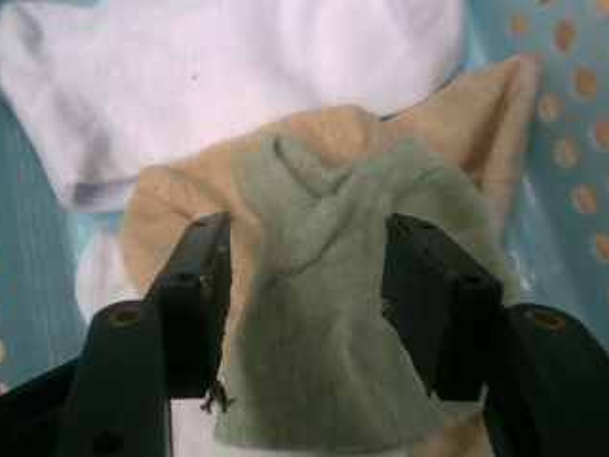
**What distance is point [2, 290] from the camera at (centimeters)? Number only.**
13.7

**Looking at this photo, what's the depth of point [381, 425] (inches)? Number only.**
4.1

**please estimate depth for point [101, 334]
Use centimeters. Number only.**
6.2

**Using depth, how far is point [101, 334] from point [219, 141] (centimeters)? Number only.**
9.7

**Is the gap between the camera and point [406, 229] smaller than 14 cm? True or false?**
true

